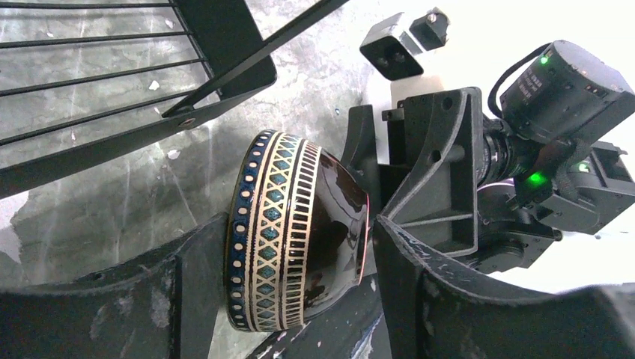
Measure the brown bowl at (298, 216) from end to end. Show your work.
True size ≈ 8.2 cm
Edge pixels: (286, 328), (308, 142)
Size in the image = sqrt((308 - 286)^2 + (328 - 142)^2) = 187 px
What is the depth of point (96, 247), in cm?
15.3
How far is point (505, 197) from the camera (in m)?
0.350
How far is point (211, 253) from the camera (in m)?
0.114
